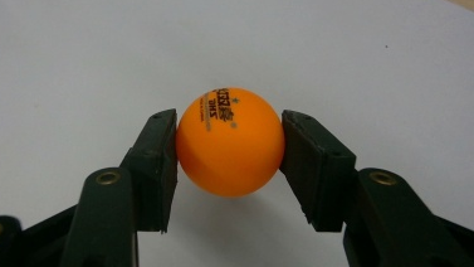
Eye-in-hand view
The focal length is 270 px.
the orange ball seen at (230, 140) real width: 1.3 in
